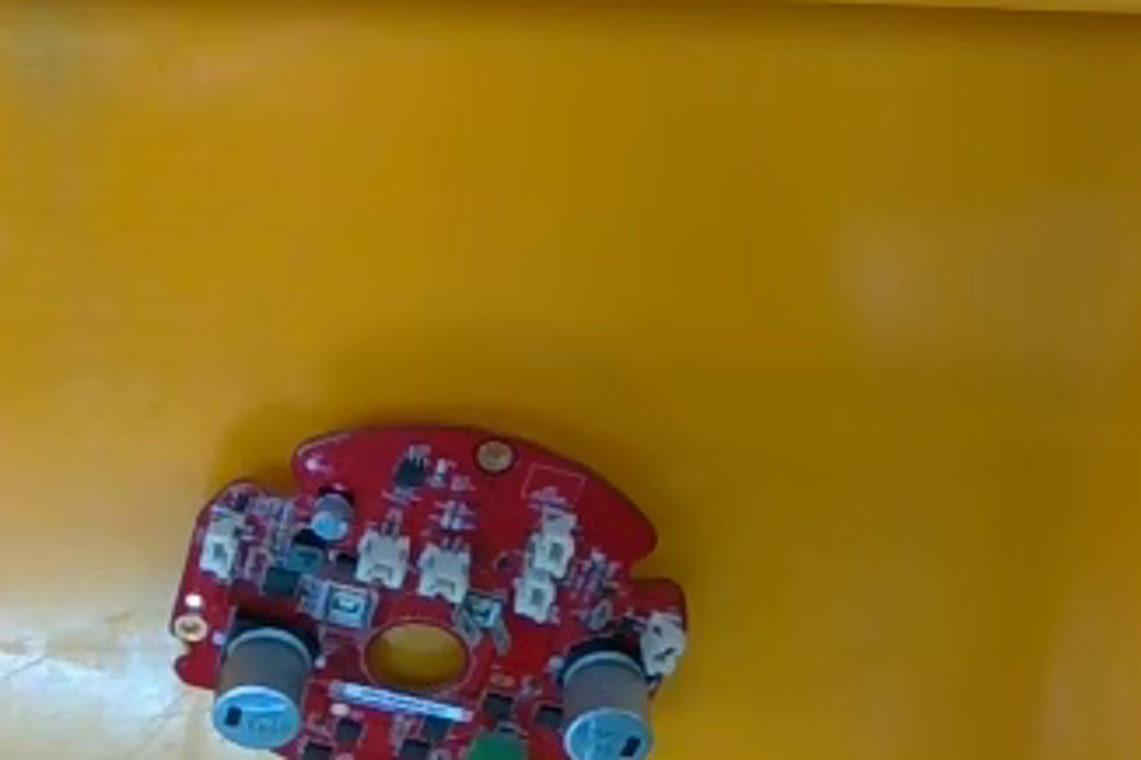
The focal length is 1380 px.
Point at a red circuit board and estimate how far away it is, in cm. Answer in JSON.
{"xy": [523, 558], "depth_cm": 24.5}
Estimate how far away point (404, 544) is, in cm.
24.3
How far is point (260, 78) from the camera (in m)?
0.225
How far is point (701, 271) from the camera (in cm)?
24.2
